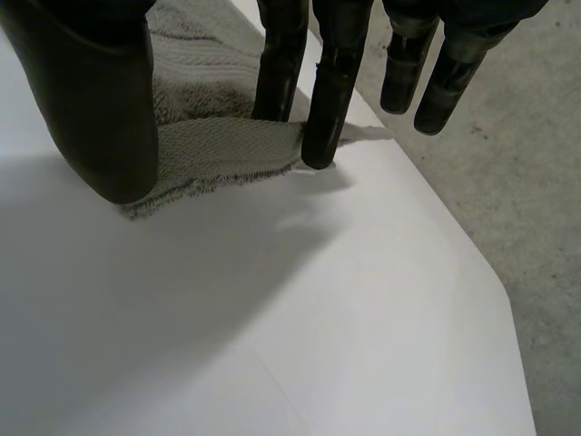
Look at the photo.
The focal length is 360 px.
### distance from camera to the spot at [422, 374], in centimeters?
22.6cm

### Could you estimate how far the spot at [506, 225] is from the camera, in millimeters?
570mm

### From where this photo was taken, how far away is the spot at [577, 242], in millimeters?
531mm

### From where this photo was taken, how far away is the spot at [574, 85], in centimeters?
49.2cm

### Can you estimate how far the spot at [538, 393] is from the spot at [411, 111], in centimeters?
52.7cm

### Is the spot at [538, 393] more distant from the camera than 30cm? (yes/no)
Yes

